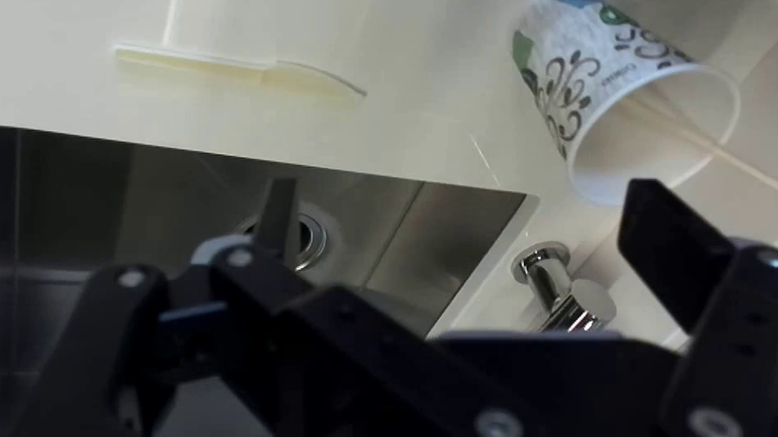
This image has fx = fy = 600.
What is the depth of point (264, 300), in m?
0.101
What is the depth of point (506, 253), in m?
0.533
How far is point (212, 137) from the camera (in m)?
0.386
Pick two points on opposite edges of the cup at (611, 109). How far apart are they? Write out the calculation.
Real size: about 12.5 cm
Endpoints: (511, 48), (703, 165)
Size in pixels = sqrt((703 - 511)^2 + (165 - 48)^2) = 225 px
